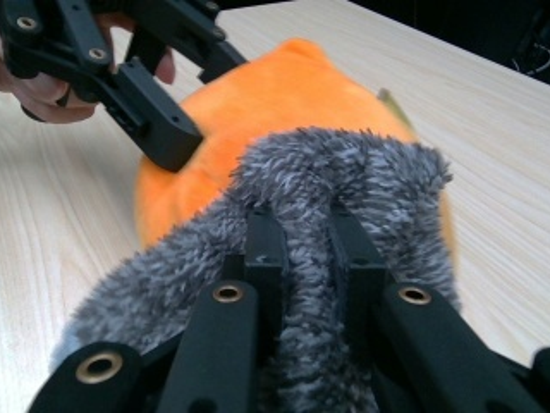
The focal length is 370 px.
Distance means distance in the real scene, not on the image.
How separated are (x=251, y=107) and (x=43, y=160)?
0.221m

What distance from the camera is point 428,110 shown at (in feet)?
1.251

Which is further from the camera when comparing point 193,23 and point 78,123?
point 78,123

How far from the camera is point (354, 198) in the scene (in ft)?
0.305

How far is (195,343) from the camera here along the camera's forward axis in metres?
0.056

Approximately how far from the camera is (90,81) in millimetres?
129

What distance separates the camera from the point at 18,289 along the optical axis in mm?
198

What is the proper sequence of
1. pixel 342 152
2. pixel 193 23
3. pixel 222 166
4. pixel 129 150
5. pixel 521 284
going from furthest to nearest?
pixel 129 150
pixel 521 284
pixel 193 23
pixel 222 166
pixel 342 152

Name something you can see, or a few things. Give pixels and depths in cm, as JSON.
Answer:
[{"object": "orange toy", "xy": [284, 104], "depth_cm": 13.2}, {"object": "grey cloth", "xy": [310, 224], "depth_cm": 9.0}]

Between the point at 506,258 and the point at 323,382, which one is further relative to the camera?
the point at 506,258

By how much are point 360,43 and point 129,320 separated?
50.8cm

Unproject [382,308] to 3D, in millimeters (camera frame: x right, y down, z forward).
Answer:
(19, 19, 69)

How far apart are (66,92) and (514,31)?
1.713m

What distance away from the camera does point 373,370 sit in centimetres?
7.2

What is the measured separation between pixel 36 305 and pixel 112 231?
60mm

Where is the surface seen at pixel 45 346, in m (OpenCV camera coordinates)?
(-0.112, 0.068, 0.177)

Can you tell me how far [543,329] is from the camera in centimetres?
20.9

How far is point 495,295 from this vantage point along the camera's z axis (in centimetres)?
22.3
